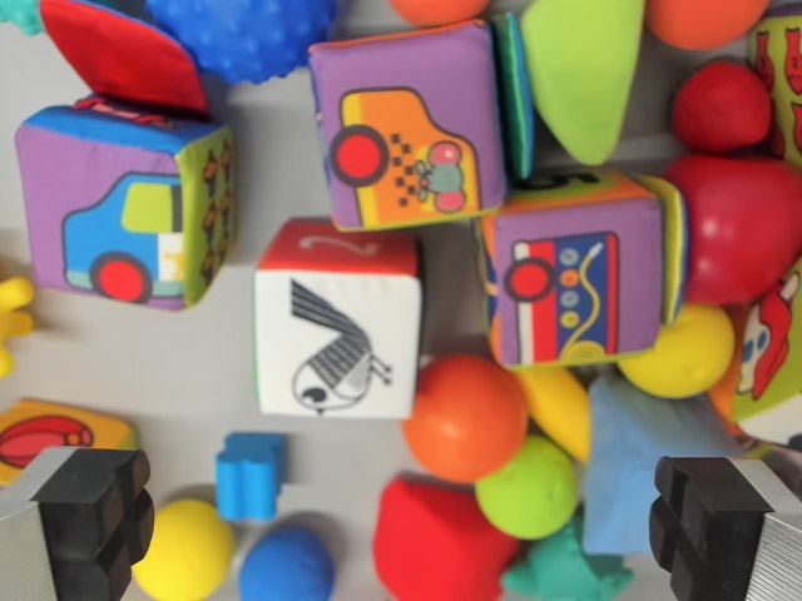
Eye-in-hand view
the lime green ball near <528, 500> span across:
5.9 cm.
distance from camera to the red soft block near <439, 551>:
38.7 cm.
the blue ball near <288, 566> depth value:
39.9 cm.
